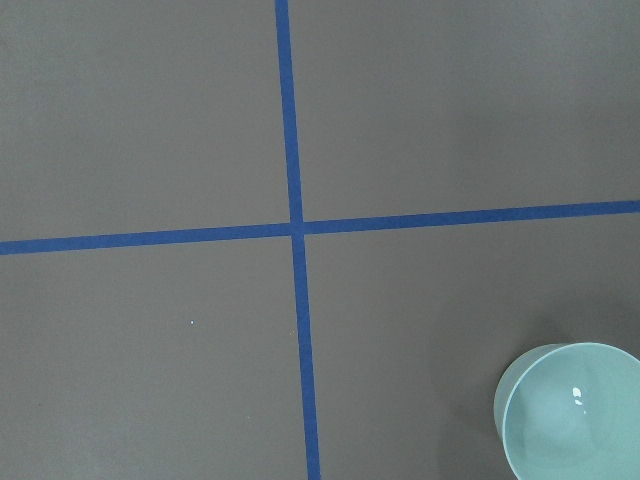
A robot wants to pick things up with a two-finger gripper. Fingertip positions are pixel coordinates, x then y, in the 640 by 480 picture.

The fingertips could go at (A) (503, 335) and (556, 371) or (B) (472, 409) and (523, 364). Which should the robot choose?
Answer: A

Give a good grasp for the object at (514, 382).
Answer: [[479, 424], [532, 322]]

